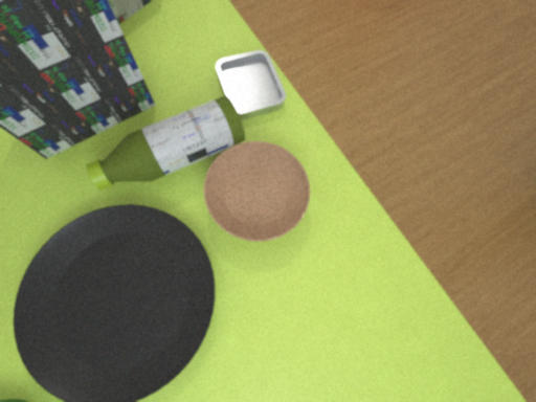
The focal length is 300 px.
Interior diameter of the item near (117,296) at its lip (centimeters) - 19 cm
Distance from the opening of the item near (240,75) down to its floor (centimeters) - 1 cm
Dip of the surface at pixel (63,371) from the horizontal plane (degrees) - 25 degrees
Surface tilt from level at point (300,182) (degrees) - 54 degrees
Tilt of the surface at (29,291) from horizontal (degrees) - 28 degrees
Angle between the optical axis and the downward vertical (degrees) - 18 degrees
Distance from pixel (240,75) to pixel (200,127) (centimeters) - 12 cm
